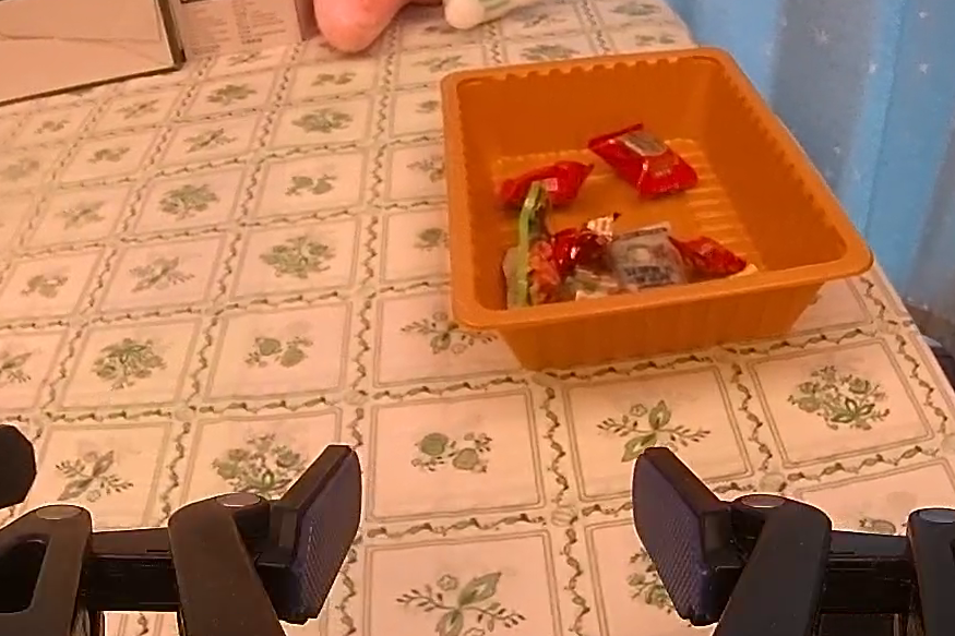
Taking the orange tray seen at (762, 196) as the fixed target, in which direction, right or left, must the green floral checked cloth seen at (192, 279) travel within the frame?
right

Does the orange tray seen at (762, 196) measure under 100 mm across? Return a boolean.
false

